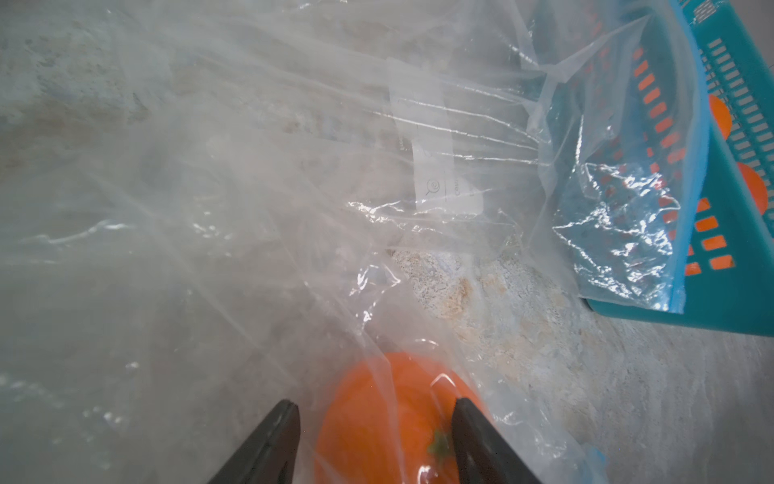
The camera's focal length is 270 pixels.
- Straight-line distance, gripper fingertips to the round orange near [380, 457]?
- 0.6 in away.
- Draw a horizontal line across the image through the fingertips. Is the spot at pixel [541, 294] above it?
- Yes.
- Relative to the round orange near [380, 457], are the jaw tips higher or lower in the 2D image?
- The jaw tips are higher in the 2D image.
